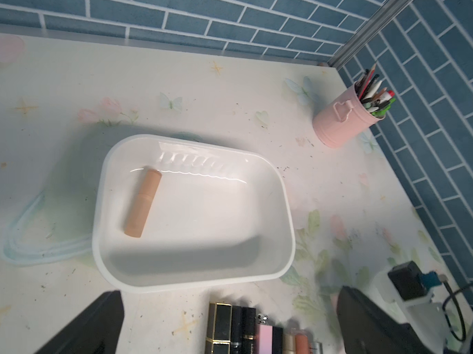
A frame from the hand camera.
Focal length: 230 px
Prompt: how far is the tan tube at (137, 218) away from the gripper tips
Answer in a sentence.
Response: The straight-line distance between the gripper tips and the tan tube at (137, 218) is 22.2 centimetres.

